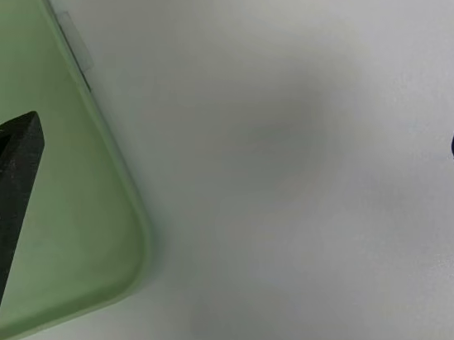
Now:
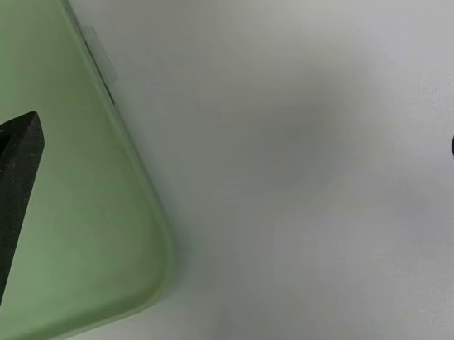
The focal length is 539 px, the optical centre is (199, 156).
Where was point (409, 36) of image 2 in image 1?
[387, 22]
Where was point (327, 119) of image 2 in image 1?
[305, 105]
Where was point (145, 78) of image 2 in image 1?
[121, 65]
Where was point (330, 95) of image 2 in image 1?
[308, 81]
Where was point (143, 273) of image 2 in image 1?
[120, 263]
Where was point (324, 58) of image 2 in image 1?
[302, 44]
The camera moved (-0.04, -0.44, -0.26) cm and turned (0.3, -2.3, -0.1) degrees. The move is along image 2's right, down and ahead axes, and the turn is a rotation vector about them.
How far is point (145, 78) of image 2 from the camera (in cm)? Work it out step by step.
Same point in image 1: (121, 65)
Lens distortion: small
Without the rotation = (121, 65) rotated by (-0.3, 2.3, 0.1) degrees = (143, 68)
Shift in y = 68 - 78 = -10 px
Pixels from centre = 68 - 156 = -88 px
Depth = (focal length * move down - pixels from centre * move ahead) / shift = (539 * (-0.44) - (-88) * (-0.26)) / (-10) = (-237.16 - 22.88) / (-10) = -260.04 / (-10) = 26.0 cm
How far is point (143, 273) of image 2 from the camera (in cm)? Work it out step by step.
Same point in image 1: (120, 263)
Lens distortion: small
Without the rotation = (120, 263) rotated by (-0.3, 2.3, 0.1) degrees = (142, 265)
Shift in y = 265 - 273 = -8 px, too small to triangulate
Depth ~ 27.6 cm
